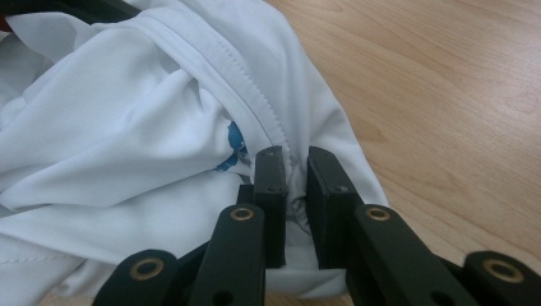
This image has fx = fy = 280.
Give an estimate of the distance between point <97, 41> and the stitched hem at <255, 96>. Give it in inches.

about 2.4 inches

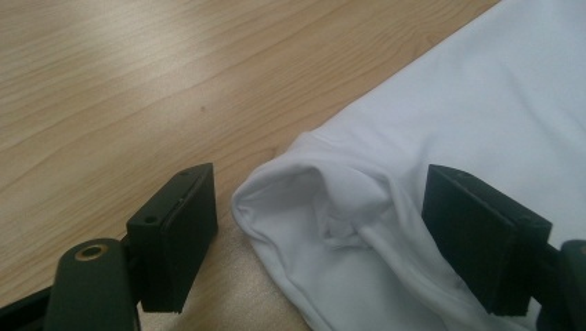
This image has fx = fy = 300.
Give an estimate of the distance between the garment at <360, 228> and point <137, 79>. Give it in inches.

about 4.7 inches

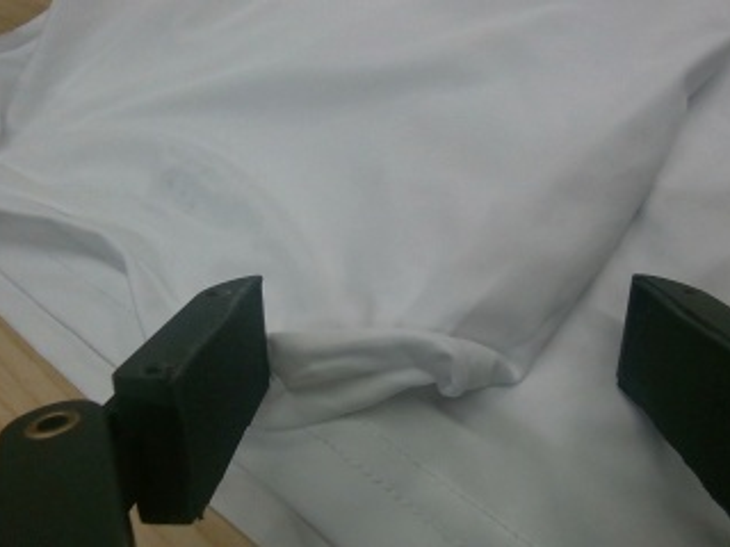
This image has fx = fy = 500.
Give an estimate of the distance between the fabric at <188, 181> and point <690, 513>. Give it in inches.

about 5.9 inches

